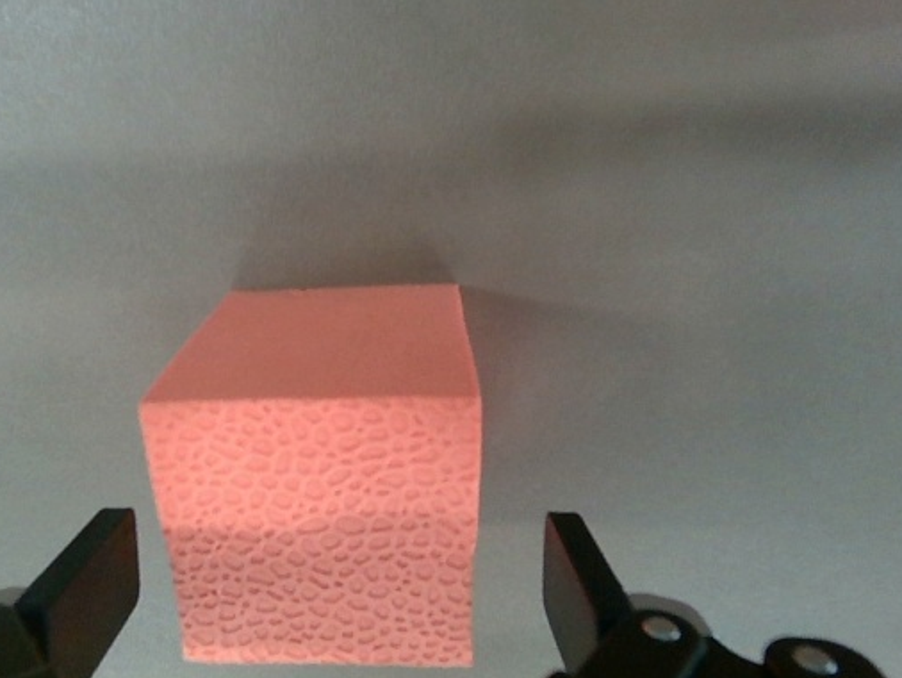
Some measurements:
[request] For a two-finger grasp, how wide is the orange block seen at [314, 480], in cm?
[reply] 5.7 cm
[request] depth from camera for the orange block seen at [314, 480]
(in cm)
[reply] 12.0 cm
